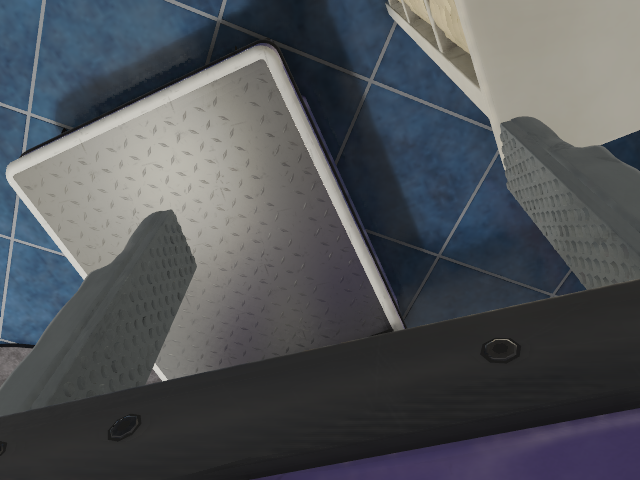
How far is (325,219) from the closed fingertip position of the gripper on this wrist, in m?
0.788

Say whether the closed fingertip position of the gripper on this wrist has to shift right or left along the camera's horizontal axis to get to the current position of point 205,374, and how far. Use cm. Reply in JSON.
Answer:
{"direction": "left", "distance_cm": 2.3}

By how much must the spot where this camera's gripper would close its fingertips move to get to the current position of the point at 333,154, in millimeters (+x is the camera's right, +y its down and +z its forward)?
(21, -161, 929)

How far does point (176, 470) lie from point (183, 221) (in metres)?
0.938

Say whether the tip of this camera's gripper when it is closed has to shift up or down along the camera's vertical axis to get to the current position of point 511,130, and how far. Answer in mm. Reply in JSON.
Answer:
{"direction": "up", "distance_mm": 19}

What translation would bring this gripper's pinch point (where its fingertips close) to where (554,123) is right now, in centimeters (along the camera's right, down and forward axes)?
(13.6, -5.7, 14.7)

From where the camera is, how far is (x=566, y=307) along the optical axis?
70mm

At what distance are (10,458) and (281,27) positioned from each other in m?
1.011

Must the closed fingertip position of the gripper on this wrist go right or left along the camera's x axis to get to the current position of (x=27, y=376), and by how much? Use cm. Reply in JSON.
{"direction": "left", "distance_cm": 6.7}

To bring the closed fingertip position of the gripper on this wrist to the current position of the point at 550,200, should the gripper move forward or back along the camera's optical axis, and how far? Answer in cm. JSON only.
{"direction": "back", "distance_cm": 5.0}

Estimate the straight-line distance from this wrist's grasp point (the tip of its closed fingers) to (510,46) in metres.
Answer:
0.188

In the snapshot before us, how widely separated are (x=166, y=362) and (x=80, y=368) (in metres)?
1.071

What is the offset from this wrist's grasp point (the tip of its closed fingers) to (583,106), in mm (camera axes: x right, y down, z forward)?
(152, -66, 142)

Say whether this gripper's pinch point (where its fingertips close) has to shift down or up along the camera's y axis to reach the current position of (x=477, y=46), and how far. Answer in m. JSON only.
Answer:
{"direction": "up", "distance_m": 0.096}

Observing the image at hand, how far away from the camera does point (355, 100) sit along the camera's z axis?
3.480ft

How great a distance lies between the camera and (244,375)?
0.251 feet

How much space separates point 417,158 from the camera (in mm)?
1119

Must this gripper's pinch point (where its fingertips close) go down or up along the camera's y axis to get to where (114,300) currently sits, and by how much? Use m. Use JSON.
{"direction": "down", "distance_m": 0.029}

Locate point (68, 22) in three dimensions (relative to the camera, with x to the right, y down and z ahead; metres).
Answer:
(-0.456, -0.394, 0.990)

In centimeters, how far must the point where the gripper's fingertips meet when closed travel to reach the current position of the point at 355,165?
95.3
